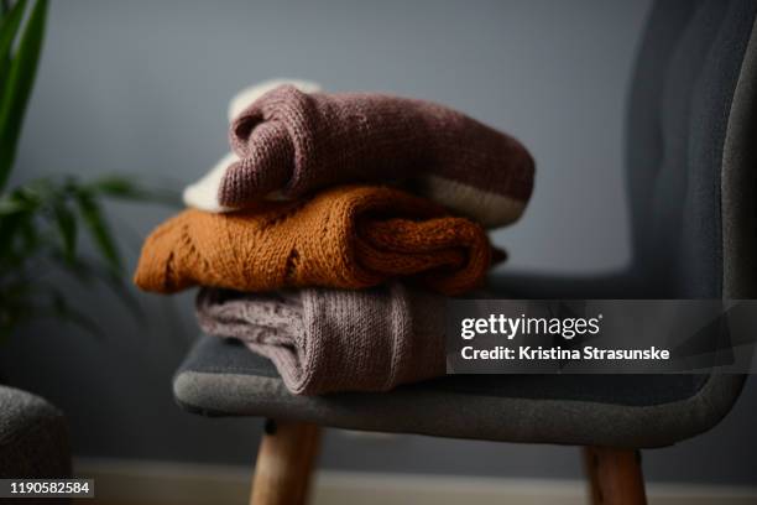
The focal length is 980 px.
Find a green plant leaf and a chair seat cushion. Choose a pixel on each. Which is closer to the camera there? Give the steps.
Green plant leaf: pixel (99, 230), depth ≈ 113.6 cm
Chair seat cushion: pixel (470, 400), depth ≈ 79.8 cm
Depths: 79.8 < 113.6
Closer: chair seat cushion
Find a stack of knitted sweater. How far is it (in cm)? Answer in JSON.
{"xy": [339, 232], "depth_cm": 74.0}
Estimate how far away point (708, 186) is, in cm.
77.3
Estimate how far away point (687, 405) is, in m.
0.79
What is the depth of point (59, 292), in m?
1.45
